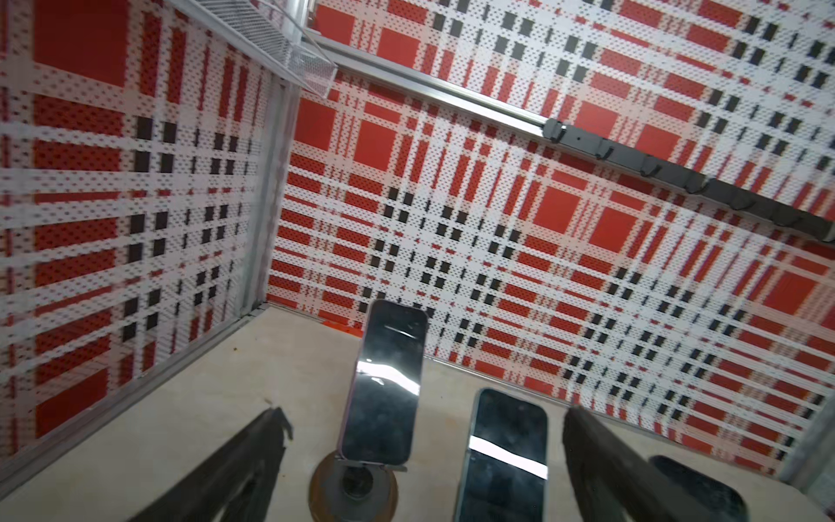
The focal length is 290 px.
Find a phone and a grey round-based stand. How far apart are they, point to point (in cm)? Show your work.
Phone: pixel (378, 425), depth ≈ 28.8 cm
Grey round-based stand: pixel (352, 493), depth ≈ 29.8 cm
Gap in the image plane ≈ 7.7 cm
Depth gap = 29.8 − 28.8 = 1.0 cm
Straight-line distance = √(gap in the image plane² + depth gap²) = √(7.7² + 1.0²) = 7.8 cm
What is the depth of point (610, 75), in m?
0.494
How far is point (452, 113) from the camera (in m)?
0.523
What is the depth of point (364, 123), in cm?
53.5
